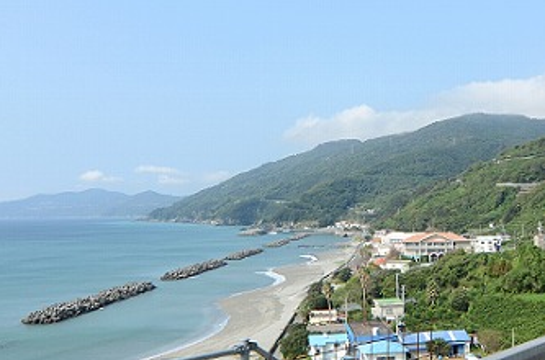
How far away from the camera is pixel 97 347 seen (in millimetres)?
49722

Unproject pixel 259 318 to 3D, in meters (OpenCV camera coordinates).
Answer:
(-0.91, 12.09, 61.29)

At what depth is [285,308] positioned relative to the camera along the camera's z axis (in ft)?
219

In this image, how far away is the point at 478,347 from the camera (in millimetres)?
36030

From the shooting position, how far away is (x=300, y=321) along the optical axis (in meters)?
57.4

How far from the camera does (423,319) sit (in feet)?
158

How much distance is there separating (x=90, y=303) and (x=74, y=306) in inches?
133

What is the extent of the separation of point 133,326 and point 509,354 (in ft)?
186

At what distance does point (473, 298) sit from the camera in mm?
50564

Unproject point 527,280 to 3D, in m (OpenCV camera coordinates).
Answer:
(18.71, 7.40, 48.46)

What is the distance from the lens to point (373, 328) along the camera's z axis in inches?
1944

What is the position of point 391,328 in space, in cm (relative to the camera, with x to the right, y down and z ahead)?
(872, 1074, 4933)

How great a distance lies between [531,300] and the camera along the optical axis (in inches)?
1702

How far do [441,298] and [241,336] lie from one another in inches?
643

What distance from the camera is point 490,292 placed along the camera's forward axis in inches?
2026
